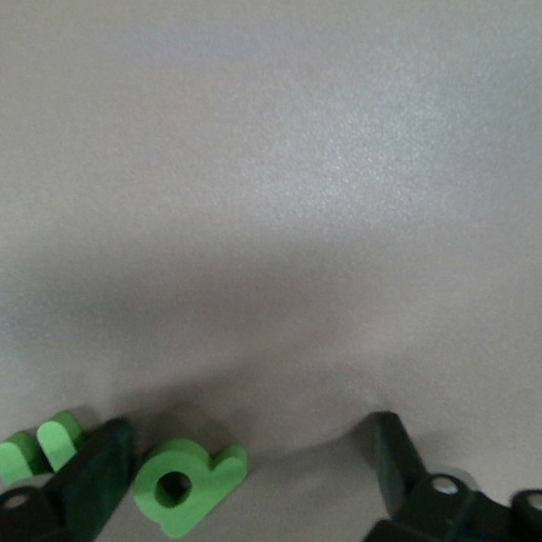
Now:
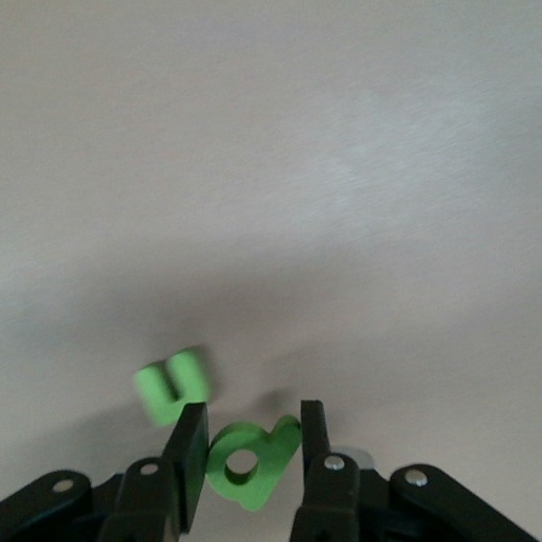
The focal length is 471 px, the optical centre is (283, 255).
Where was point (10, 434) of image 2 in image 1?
out of view
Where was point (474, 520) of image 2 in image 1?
on the gripper
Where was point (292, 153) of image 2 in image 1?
[222, 140]
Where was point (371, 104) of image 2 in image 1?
[323, 73]
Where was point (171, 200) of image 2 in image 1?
[66, 207]
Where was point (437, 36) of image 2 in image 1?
out of view
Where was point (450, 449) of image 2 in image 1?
hidden
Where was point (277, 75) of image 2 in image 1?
[197, 38]
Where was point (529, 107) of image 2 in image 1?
[528, 70]
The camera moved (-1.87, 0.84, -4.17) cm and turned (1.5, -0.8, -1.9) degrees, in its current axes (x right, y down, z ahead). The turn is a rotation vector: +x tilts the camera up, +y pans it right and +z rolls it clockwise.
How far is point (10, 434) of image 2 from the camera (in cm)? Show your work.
In image 1: out of view, so can't triangulate
Depth: about 18.5 cm
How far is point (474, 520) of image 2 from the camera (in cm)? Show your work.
In image 1: it moves with the camera, so can't triangulate
Depth: about 9.4 cm
